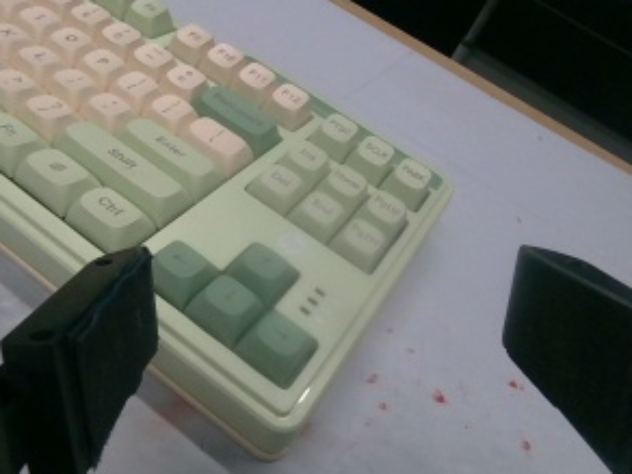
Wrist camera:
How far is the arrow keys from me, looking through this camera in mm?
Answer: 139mm
Measured side to side, is the arrow keys larger than 34mm? Yes or no?
Answer: no
